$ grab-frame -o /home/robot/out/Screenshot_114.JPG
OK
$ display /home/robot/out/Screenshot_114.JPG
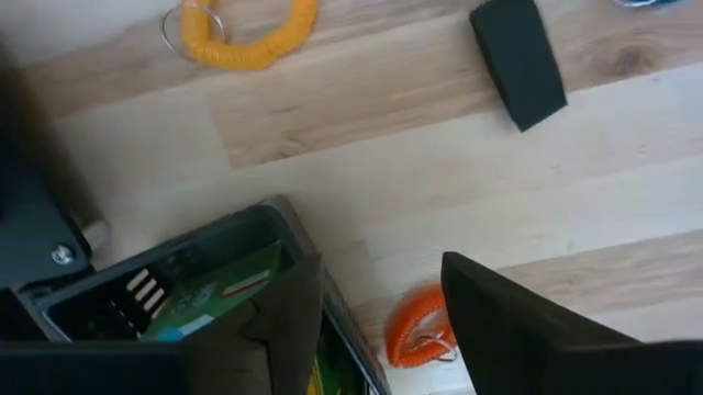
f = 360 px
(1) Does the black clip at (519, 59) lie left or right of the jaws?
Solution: right
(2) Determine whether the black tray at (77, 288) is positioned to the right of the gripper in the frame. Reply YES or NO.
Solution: NO
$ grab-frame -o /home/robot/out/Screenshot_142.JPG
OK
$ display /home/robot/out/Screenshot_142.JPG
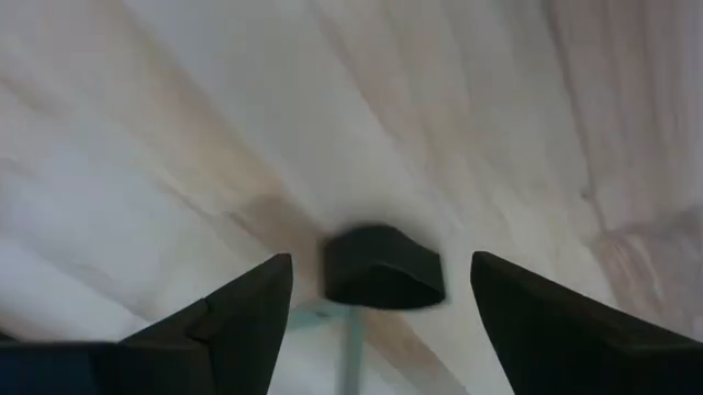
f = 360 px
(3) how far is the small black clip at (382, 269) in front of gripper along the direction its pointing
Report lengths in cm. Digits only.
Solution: 2.4
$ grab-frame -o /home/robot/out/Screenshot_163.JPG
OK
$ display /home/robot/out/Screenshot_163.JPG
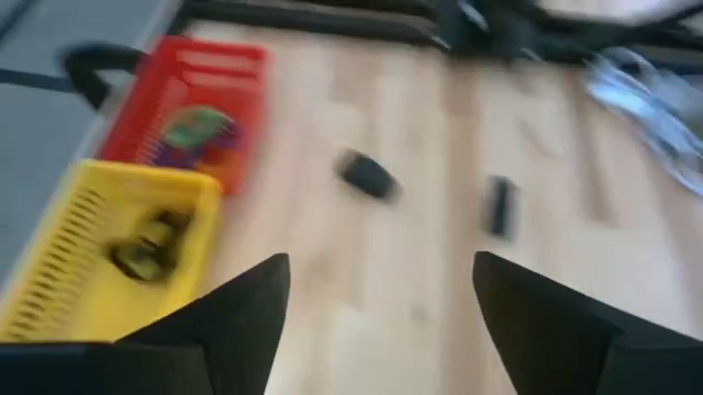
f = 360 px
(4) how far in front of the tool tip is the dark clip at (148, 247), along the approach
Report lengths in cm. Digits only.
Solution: 16.4
